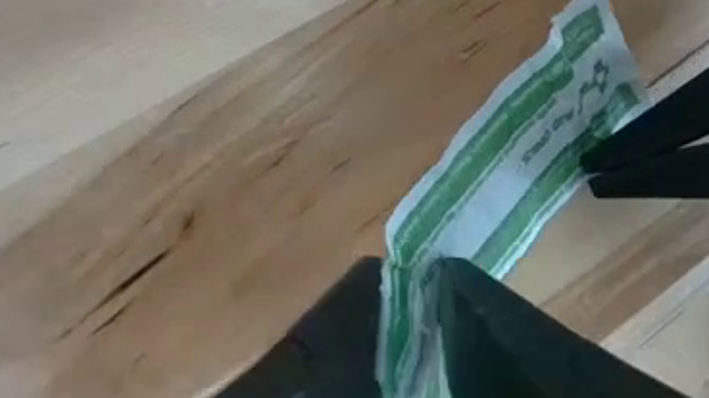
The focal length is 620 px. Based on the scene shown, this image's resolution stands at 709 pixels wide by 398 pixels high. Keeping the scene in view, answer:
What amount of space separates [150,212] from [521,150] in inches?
2.58

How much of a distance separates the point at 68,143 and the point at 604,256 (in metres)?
0.103

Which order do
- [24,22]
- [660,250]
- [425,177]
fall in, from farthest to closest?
[660,250]
[425,177]
[24,22]

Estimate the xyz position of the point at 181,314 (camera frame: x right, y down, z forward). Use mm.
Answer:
(-27, 18, 98)

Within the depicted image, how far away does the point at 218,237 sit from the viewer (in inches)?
3.84

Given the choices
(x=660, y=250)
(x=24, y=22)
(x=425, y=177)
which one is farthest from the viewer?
(x=660, y=250)

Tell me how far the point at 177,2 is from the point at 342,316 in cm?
5.0

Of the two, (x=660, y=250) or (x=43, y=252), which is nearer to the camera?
(x=43, y=252)

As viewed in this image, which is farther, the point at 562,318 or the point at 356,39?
the point at 562,318

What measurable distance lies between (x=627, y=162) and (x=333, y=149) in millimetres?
53

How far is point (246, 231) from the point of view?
0.099 metres

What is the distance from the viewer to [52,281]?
0.090 meters

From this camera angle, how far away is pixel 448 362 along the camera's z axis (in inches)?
3.66

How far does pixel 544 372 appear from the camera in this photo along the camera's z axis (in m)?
0.065

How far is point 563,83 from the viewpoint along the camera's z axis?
0.378ft

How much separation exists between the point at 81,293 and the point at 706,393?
5.51 inches

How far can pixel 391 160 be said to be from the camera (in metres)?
0.106

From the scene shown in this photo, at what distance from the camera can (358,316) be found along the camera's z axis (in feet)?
0.259

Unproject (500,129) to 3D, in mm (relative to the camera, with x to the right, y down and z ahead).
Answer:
(26, -12, 112)

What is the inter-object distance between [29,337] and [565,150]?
9.6 centimetres

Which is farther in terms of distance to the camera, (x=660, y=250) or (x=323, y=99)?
(x=660, y=250)

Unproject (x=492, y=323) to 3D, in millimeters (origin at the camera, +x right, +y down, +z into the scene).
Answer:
(17, 15, 76)

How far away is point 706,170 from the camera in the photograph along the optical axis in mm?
103
